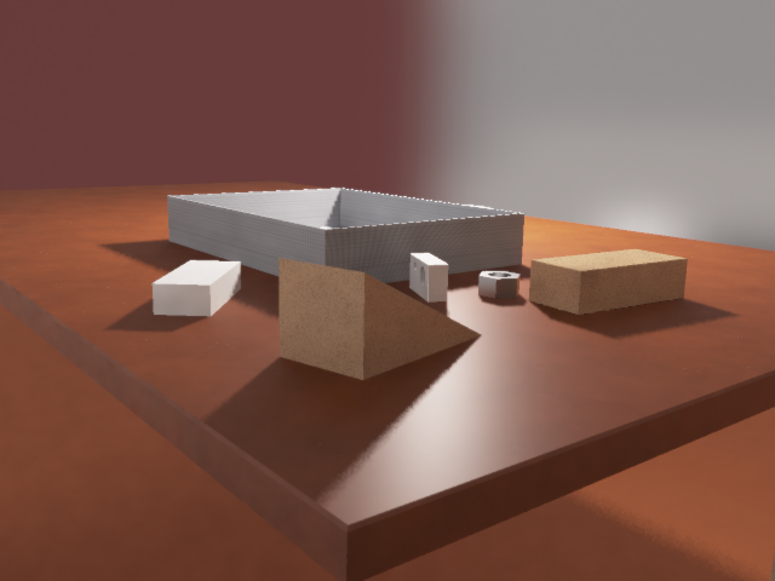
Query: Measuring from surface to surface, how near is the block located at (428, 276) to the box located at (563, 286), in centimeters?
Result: 8 cm
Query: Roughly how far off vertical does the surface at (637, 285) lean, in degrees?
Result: 0 degrees
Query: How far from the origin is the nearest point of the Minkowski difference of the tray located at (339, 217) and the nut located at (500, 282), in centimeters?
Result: 8 cm
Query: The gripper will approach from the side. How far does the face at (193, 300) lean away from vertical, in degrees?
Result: 0 degrees
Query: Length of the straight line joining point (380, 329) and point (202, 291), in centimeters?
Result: 22 cm
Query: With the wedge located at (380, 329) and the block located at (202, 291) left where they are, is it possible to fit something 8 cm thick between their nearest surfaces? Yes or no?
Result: Yes
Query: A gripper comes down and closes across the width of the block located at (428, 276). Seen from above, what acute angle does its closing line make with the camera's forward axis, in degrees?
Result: 76 degrees
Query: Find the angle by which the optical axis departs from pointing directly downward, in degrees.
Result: 78 degrees
